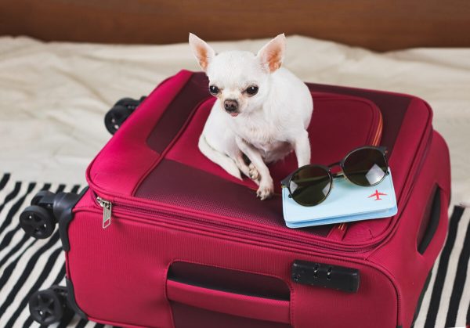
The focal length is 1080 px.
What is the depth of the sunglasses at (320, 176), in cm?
142.0
